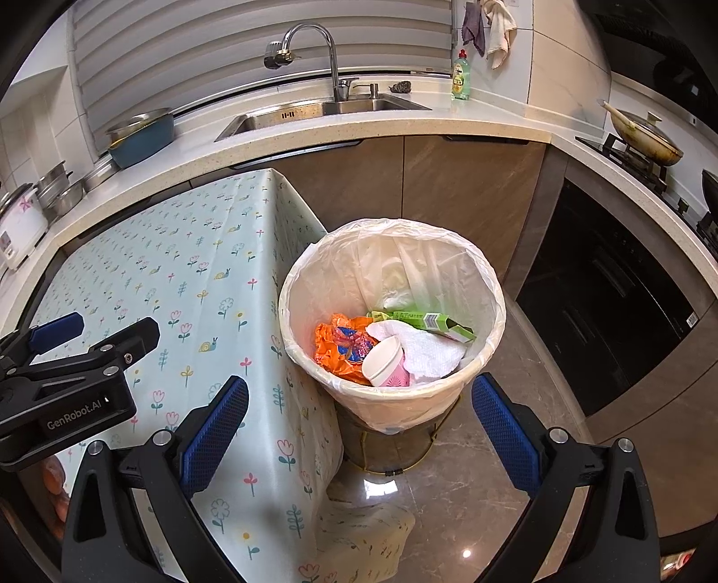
Please verify whether the lens is less than 100 cm from pixel column 587, row 230. (Y/N)
=> Y.
How far back from the lens is pixel column 309, row 252 in cm? Just the number.
=> 34.6
What's the distance to pixel column 377, row 101 from the camera position in cm? Just the number.
=> 82.3
Which one is farther, camera-wise: pixel column 263, row 224 or pixel column 280, row 352?
=> pixel column 263, row 224
